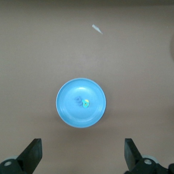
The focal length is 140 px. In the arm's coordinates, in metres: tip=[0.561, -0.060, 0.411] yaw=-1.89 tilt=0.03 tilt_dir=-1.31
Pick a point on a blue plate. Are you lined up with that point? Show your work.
Blue plate: pixel (71, 112)
Where the gripper would land: (87, 96)
Gap right in the image ~ -0.065 m
Gap up in the image ~ -0.062 m
Image right, in the arm's axes = (cos(yaw), sin(yaw)) = (cos(-1.89), sin(-1.89)) = (-0.314, -0.949)
Image up, in the arm's axes = (-sin(yaw), cos(yaw)) = (0.949, -0.314)
Move = gap right * image right + gap up * image up = -0.065 * (-0.314, -0.949) + (-0.062) * (0.949, -0.314) = (-0.038, 0.081) m
New position = tip + move = (0.561, -0.060) + (-0.038, 0.081) = (0.523, 0.021) m
Distance to move = sqrt((-0.038)**2 + 0.081**2) = 0.089 m
Lined up (within 0.02 m)? 0.089 >= 0.02, so no
